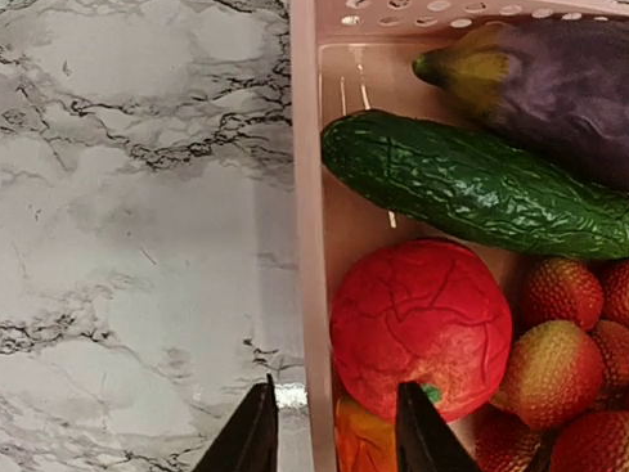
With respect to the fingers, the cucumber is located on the right.
